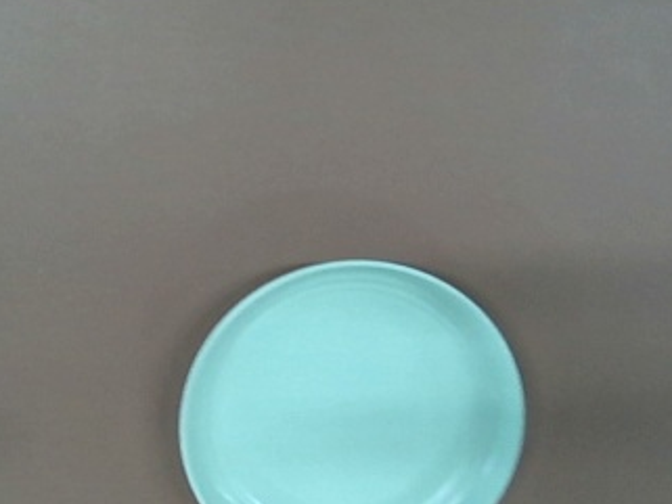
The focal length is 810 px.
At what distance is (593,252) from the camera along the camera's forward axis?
48.0cm

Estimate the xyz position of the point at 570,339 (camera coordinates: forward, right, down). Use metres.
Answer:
(0.488, 0.140, 0.053)

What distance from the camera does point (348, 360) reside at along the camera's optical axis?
47.4 centimetres

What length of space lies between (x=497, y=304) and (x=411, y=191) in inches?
3.33

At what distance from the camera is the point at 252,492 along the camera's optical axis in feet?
1.56

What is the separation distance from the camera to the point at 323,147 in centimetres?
45.6

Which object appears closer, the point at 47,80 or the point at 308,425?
the point at 47,80

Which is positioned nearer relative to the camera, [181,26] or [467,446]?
[181,26]

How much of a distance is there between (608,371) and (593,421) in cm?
3.3

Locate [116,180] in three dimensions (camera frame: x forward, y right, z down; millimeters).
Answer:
(448, -121, -39)

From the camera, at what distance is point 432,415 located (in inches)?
19.03

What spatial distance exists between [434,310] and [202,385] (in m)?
0.14

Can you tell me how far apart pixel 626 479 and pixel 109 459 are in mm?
323

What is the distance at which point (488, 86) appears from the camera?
45.9cm

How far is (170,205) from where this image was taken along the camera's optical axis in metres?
0.45

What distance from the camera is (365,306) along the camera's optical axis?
1.537 feet

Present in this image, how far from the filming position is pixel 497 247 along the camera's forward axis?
47.5 centimetres

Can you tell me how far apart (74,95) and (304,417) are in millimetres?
223

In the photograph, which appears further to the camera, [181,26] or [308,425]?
[308,425]

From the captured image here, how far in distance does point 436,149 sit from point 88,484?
11.26 inches

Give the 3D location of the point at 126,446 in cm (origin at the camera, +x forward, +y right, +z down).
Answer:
(47.5, -12.7, 11.8)
